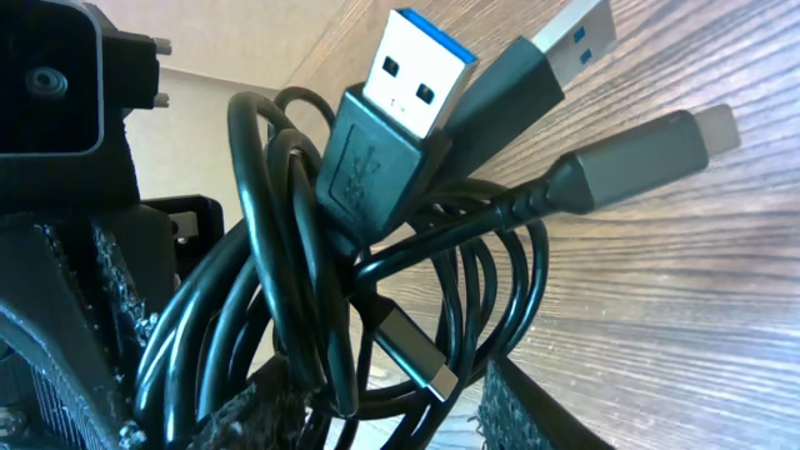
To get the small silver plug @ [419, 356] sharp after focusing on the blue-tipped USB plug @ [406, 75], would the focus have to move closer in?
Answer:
no
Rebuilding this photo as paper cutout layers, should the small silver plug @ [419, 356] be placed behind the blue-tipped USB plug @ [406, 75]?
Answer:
yes
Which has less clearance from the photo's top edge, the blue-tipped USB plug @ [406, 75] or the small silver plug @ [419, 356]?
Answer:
the blue-tipped USB plug
